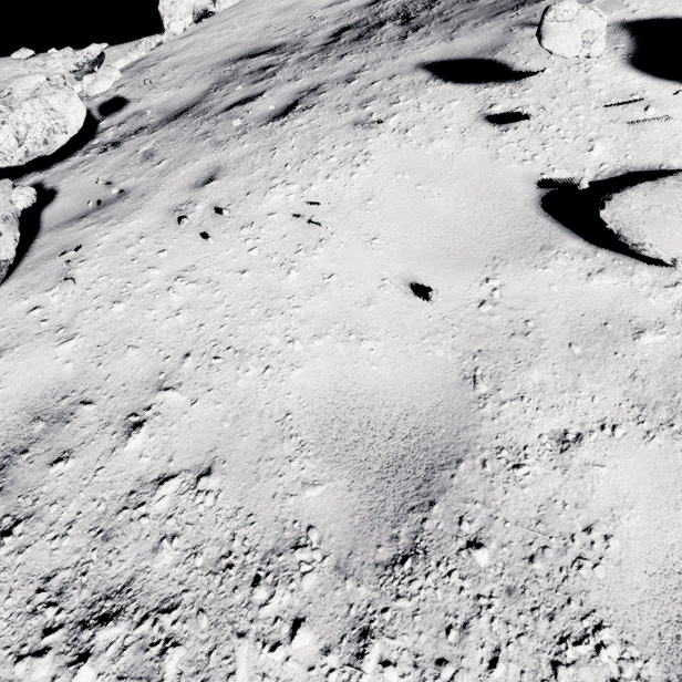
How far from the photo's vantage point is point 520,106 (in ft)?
9.56

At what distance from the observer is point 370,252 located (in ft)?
8.12

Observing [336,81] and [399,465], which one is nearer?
[399,465]

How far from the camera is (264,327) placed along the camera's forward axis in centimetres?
219

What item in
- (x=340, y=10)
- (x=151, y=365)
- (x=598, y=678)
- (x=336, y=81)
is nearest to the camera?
(x=598, y=678)

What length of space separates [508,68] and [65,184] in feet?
16.9

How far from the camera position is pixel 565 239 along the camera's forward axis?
226 centimetres

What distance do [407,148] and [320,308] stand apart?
1.70 meters

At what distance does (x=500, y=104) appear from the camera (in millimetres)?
2969

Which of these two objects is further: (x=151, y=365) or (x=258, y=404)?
(x=151, y=365)

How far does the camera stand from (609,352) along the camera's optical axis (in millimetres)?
1799

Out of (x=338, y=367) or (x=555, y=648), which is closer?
(x=555, y=648)

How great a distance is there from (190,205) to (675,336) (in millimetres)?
3473

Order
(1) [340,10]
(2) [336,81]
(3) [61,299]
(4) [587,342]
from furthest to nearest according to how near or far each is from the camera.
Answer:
(1) [340,10] > (2) [336,81] > (3) [61,299] > (4) [587,342]

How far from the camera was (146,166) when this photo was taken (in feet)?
13.0

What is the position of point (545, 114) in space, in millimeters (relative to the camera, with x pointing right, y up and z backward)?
(1652, 1830, -2819)

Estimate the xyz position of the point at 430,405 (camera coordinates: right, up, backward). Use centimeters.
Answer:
(44, -32, -175)

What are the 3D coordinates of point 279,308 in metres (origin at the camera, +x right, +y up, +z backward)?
(-0.39, 0.21, -2.27)

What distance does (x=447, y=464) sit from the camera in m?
1.58

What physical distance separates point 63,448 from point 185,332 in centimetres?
86

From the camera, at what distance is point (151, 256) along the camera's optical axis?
2767 millimetres

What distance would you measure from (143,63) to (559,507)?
9067 mm

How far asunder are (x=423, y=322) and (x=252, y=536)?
1377mm
